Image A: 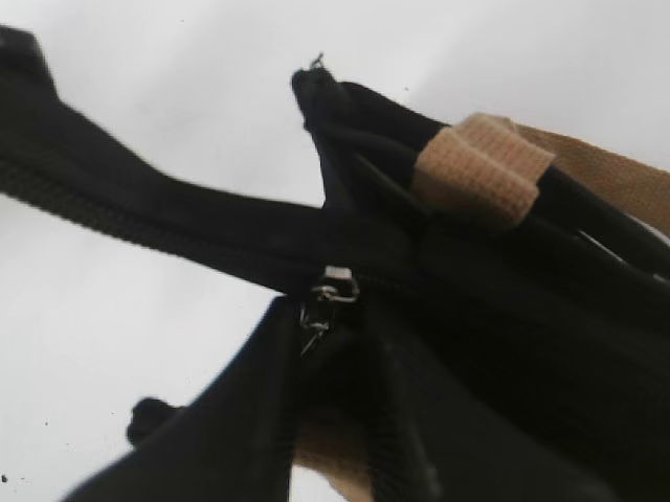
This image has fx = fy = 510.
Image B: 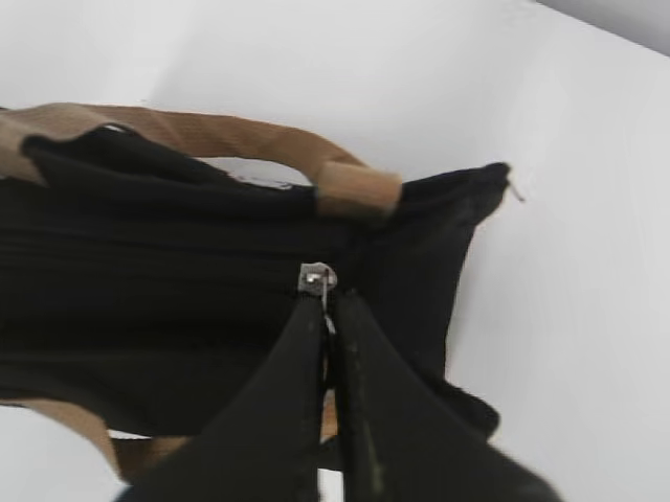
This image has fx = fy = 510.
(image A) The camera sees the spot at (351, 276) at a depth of 4.4 in.
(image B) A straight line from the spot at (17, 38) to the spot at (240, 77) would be 6.7 in long.
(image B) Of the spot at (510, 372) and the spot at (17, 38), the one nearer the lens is the spot at (510, 372).
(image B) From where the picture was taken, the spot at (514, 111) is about 13.0 in away.
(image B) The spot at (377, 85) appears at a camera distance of 13.5 in.
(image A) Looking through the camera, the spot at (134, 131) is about 12.9 in away.
